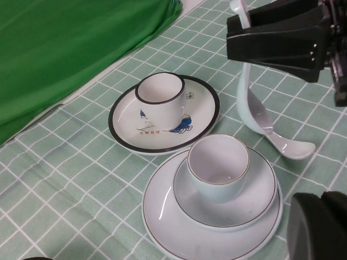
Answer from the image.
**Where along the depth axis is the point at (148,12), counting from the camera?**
76.9 cm.

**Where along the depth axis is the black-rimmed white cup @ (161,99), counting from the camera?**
52.2 cm.

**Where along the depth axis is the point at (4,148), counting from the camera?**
59.0 cm.

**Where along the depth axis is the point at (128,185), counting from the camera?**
49.5 cm.

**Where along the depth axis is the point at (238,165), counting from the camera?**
40.6 cm.

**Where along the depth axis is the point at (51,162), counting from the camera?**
55.0 cm.

